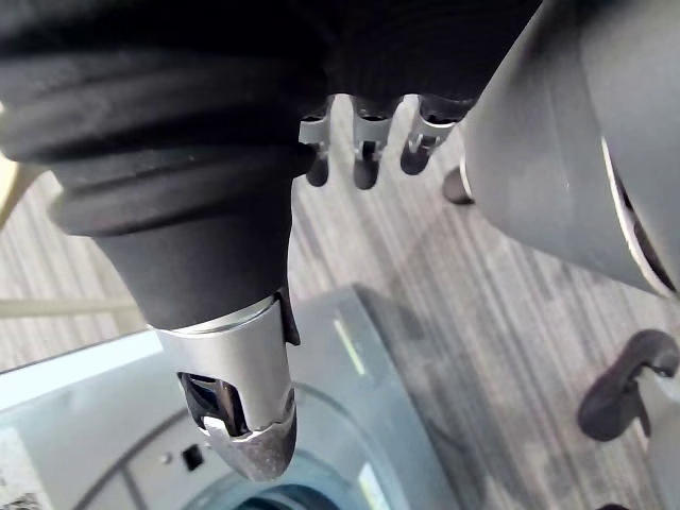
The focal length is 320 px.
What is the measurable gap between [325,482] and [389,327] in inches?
11.61

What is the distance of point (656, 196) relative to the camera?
0.307ft

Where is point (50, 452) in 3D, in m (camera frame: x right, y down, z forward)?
(-0.168, 0.111, 0.188)

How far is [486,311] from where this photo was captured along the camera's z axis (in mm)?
525

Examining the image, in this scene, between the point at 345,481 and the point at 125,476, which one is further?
the point at 345,481

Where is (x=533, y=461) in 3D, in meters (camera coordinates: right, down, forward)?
(0.327, 0.317, 0.516)

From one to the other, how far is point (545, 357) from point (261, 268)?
574mm

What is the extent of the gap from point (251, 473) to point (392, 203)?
0.524 metres

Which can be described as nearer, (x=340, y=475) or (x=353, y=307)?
(x=340, y=475)

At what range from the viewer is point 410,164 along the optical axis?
0.169 metres

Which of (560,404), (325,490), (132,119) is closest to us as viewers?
(132,119)

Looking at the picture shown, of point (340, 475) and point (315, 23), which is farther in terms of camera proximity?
point (340, 475)

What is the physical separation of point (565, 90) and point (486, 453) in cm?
60.1

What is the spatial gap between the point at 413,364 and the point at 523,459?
22.3cm

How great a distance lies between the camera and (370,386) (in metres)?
0.500

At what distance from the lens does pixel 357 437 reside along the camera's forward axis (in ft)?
1.362

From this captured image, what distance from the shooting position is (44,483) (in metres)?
0.179

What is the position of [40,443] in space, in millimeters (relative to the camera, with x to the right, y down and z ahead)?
(-173, 105, 186)

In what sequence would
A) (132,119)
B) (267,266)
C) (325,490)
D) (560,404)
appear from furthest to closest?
(560,404)
(325,490)
(267,266)
(132,119)

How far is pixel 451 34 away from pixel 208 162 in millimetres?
55

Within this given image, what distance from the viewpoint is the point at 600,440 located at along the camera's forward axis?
47.2 cm

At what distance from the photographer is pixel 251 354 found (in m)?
0.067

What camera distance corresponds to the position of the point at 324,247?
0.624 m
